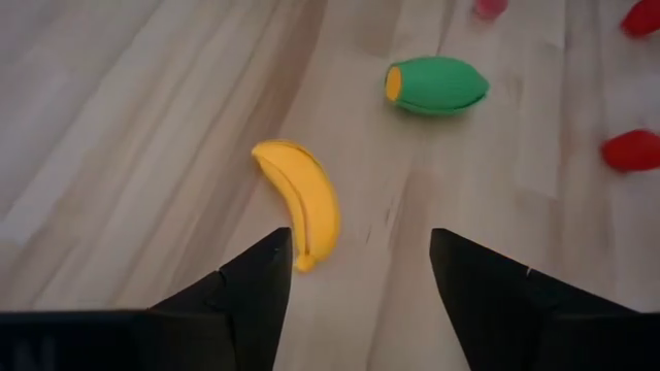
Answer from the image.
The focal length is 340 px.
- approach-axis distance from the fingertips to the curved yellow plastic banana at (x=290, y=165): 12.3cm
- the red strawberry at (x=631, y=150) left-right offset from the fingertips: right 25.9cm
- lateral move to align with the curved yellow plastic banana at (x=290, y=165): left 3.9cm
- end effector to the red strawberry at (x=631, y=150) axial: 19.7cm
